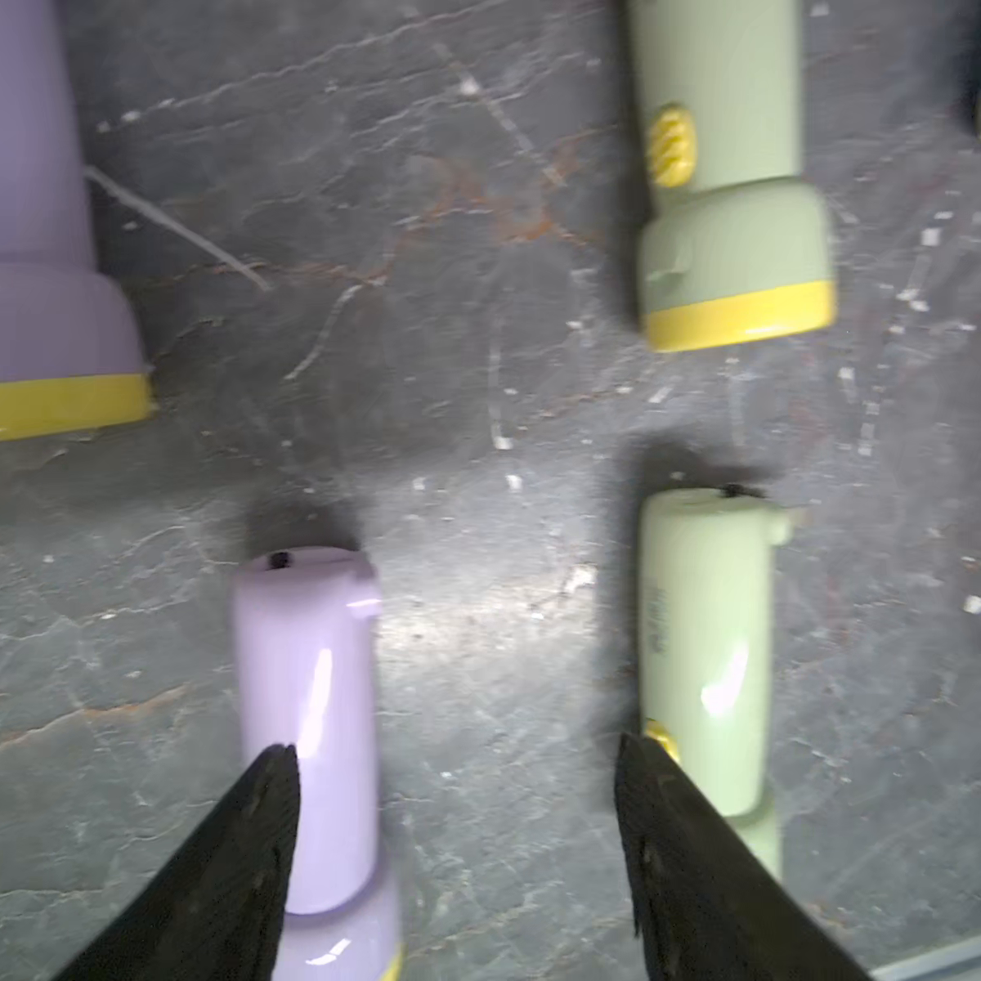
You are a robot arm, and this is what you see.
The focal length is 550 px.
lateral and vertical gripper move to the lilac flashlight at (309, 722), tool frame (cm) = left 4; down 3
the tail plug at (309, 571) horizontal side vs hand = left
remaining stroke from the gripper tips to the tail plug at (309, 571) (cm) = 5
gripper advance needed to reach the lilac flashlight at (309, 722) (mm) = 38
